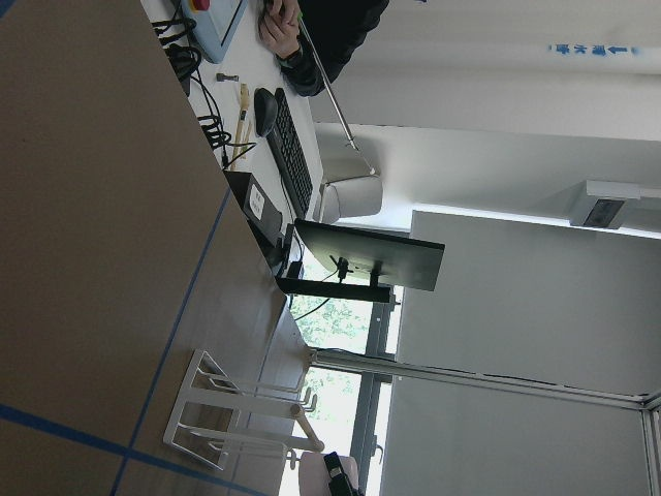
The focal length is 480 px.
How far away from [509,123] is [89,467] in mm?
2167

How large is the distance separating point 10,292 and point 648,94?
2535mm

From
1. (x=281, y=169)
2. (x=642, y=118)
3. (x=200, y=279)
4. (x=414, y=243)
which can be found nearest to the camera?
(x=200, y=279)

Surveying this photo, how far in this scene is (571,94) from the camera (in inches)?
86.62

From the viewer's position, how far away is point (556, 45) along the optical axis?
7.119 ft

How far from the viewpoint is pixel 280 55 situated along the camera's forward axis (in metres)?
1.14

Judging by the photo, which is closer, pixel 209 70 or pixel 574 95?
pixel 209 70

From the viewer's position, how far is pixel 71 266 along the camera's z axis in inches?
17.47

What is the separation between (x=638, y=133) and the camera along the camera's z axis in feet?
6.81

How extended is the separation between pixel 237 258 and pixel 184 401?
25.1cm

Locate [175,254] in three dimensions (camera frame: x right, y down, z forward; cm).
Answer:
(-20.1, 0.5, 61.9)

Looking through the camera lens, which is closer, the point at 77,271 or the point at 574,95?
the point at 77,271

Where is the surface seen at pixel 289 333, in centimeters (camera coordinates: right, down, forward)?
(-10.2, 20.5, 119.0)

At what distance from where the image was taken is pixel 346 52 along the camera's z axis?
1284 mm

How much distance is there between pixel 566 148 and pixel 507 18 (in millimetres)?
755

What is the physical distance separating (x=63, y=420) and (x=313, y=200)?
1277 mm

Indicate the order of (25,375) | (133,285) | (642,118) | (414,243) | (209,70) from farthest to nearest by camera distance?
(642,118), (414,243), (209,70), (133,285), (25,375)

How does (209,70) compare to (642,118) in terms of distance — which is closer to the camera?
(209,70)

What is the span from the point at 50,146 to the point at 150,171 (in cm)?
14.7

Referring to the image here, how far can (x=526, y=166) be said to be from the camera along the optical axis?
2371 millimetres

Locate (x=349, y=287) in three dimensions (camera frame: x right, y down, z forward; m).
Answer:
(0.047, 0.094, 1.217)

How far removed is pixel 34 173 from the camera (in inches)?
15.42

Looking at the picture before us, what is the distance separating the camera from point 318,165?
67.20 inches
